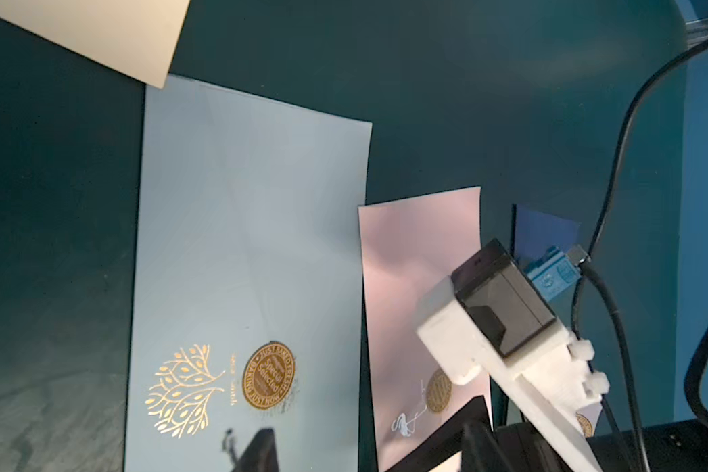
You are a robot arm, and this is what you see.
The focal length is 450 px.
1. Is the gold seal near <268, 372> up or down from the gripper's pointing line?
Down
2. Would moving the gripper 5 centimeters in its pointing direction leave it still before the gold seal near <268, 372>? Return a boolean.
True
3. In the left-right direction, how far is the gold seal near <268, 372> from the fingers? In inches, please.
1.7 inches to the left
